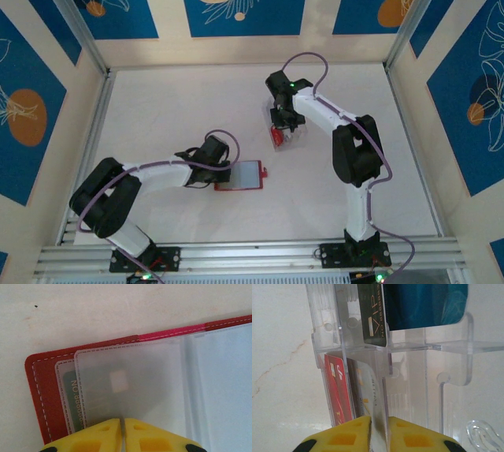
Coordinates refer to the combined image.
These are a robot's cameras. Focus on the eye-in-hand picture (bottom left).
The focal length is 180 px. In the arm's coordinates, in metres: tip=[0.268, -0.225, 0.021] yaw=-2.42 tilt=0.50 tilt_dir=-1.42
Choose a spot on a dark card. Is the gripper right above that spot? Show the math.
Dark card: pixel (70, 396)
Going straight down, the gripper lands at: (117, 423)
Offset right in the picture: about -0.025 m
Offset up in the picture: about 0.017 m
Picture right, in the arm's axes = (cos(yaw), sin(yaw)) = (cos(-2.42), sin(-2.42)) = (-0.751, -0.661)
Picture up, in the arm's axes = (-sin(yaw), cos(yaw)) = (0.661, -0.751)
Move = offset right * picture right + offset up * picture up = -0.025 * (-0.751, -0.661) + 0.017 * (0.661, -0.751) = (0.030, 0.004) m
New position = tip + move = (0.268, -0.225) + (0.030, 0.004) = (0.298, -0.221) m
Distance to move = sqrt(0.030^2 + 0.004^2) = 0.030 m
Lined up (within 0.02 m)? 0.030 >= 0.02, so no
